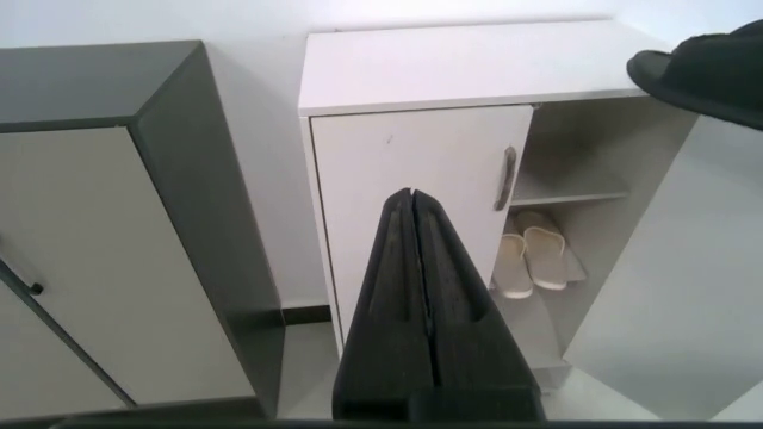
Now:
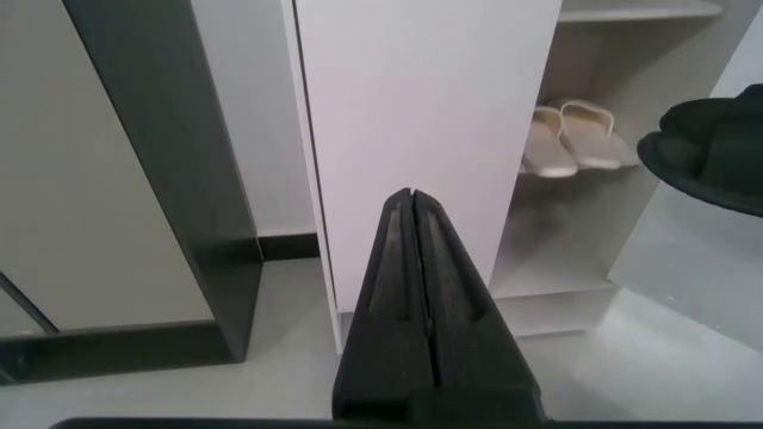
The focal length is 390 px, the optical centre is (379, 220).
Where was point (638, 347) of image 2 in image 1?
[591, 406]
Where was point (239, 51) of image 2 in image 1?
[272, 185]
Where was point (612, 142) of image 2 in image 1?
[564, 259]
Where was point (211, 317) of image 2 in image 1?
[252, 393]
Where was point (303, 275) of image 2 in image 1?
[319, 340]
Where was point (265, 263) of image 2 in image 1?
[287, 327]
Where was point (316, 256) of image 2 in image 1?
[329, 319]
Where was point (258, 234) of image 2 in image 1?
[282, 305]
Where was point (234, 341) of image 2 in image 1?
[268, 406]
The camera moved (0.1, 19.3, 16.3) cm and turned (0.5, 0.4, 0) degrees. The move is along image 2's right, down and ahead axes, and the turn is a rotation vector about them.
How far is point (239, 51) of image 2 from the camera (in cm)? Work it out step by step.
In image 1: (272, 185)
Lens distortion: small
With the camera's turn undone = (272, 185) rotated by (-0.5, -0.4, 0) degrees = (269, 188)
Parallax in y = 188 - 51 = 137 px
Pixels from centre = 188 - 220 = -32 px
Depth = (focal length * move down - pixels from centre * move ahead) / parallax = (390 * 19.3 - (-32) * 16.3) / 137 = (7527 - (-521.6)) / 137 = 8048.6 / 137 = 58.7 cm
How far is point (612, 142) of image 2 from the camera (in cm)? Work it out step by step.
In image 1: (564, 259)
Lens distortion: small
With the camera's turn undone = (564, 259) rotated by (-0.5, -0.4, 0) degrees = (561, 262)
Parallax in y = 262 - 142 = 120 px
Pixels from centre = 262 - 220 = 42 px
Depth = (focal length * move down - pixels from centre * move ahead) / parallax = (390 * 19.3 - 42 * 16.3) / 120 = (7527 - 684.6) / 120 = 6842.4 / 120 = 57.0 cm
